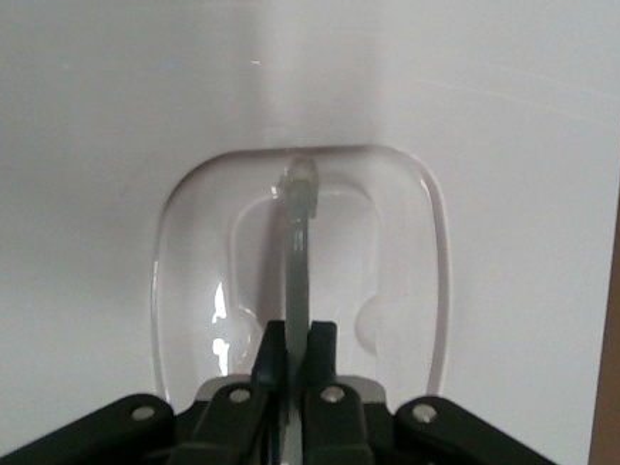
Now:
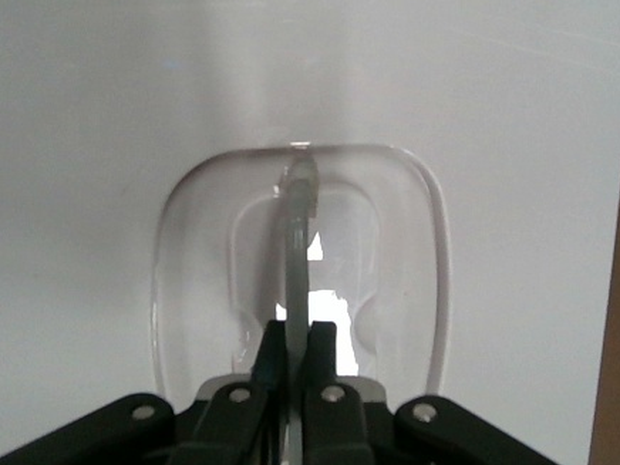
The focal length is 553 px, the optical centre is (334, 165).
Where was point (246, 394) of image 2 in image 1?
on the gripper
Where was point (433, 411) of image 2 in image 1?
on the gripper
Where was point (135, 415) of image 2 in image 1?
on the gripper
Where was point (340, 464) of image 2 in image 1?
on the gripper
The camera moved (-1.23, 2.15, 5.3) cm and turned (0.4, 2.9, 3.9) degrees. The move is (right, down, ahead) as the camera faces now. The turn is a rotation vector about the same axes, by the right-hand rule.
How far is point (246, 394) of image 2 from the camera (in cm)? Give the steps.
Match in image 1: it moves with the camera, so can't triangulate
Depth by eye: about 11.9 cm
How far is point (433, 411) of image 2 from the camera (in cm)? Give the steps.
Match in image 1: it moves with the camera, so can't triangulate
Depth by eye: about 11.0 cm
